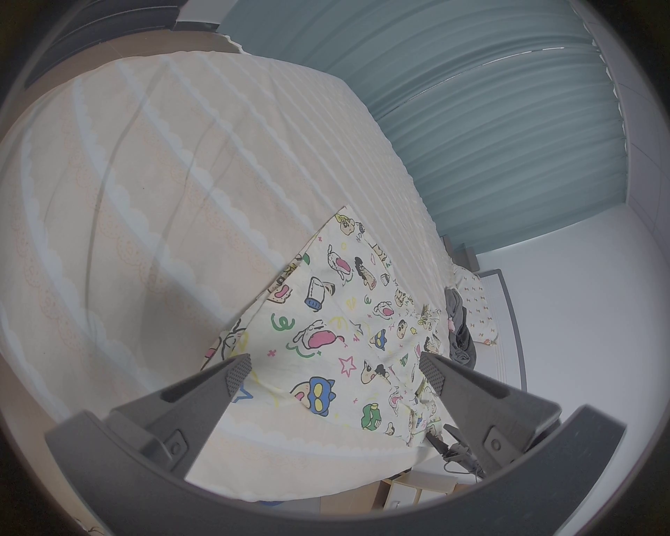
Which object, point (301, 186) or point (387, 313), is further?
point (387, 313)

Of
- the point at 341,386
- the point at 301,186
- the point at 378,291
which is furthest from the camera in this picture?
the point at 378,291

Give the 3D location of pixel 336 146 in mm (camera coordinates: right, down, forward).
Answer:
(6, -296, 389)

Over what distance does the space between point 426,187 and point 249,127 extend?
1.520m

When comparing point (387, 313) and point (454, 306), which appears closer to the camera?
point (387, 313)

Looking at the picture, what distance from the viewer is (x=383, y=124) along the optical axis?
1.072 m

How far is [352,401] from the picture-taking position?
196 millimetres

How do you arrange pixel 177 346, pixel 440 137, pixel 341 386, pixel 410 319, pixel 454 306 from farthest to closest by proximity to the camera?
pixel 440 137, pixel 454 306, pixel 410 319, pixel 341 386, pixel 177 346

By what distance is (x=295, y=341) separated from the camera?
0.163 m

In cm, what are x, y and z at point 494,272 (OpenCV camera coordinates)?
(160.1, 4.0, 143.5)

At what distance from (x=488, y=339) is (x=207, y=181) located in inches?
66.81

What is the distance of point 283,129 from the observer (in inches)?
10.25

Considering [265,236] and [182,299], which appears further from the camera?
[265,236]

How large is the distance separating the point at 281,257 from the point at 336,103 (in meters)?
0.664

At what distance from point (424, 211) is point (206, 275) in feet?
4.064

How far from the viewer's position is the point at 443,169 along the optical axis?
3.894 ft

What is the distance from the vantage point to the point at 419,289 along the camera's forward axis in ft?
1.773

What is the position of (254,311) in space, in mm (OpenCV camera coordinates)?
(-69, 38, 147)

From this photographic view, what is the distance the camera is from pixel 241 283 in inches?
6.12

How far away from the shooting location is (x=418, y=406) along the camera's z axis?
1.034 feet

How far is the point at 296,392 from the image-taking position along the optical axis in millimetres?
149

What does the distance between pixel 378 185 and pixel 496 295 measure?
1617mm

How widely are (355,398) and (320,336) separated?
0.106 metres
